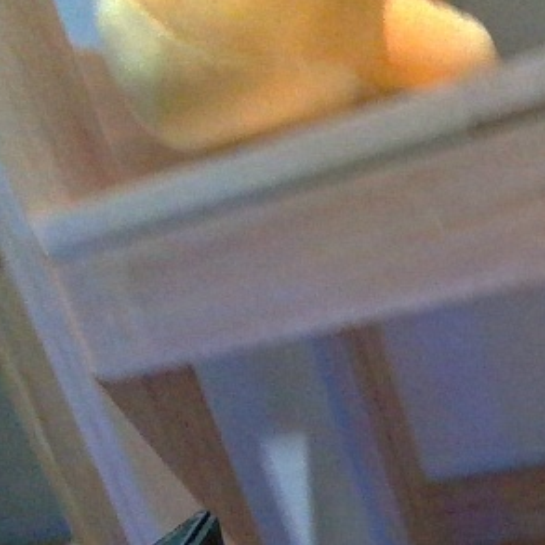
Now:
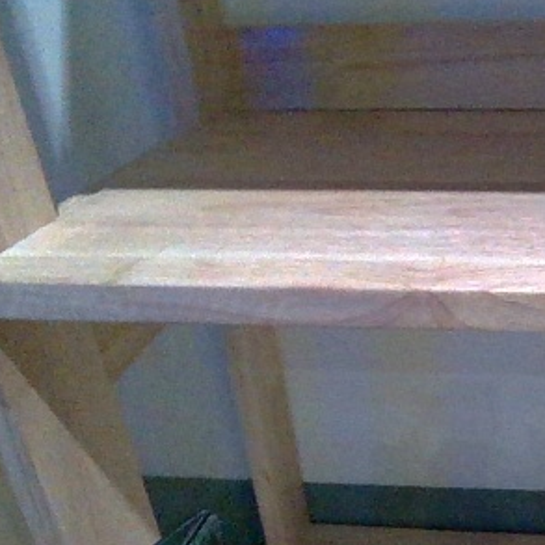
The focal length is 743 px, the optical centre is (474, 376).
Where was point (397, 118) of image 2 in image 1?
out of view
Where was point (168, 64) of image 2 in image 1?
[392, 539]
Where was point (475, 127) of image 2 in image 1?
out of view
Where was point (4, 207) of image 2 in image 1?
out of view
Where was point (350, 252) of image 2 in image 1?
out of view
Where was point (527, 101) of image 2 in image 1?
out of view
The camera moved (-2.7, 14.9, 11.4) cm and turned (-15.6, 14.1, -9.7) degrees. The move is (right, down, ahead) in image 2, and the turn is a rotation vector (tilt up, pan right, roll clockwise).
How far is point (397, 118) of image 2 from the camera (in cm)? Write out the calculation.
In image 1: out of view, so can't triangulate
Depth ≈ 49.1 cm
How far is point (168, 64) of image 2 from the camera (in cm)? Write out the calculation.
In image 1: (392, 539)
Lens distortion: small
With the camera's turn undone = (392, 539) rotated by (15.6, -14.1, 9.7) degrees = (191, 305)
Shift in y = 305 - 64 = 241 px
Pixels from centre = 305 - 376 = -71 px
Depth = (focal length × move down - pixels from centre × move ahead) / shift = (743 × 14.9 - (-71) × 11.4) / 241 = (11070.7 - (-809.4)) / 241 = 11880.1 / 241 = 49.3 cm
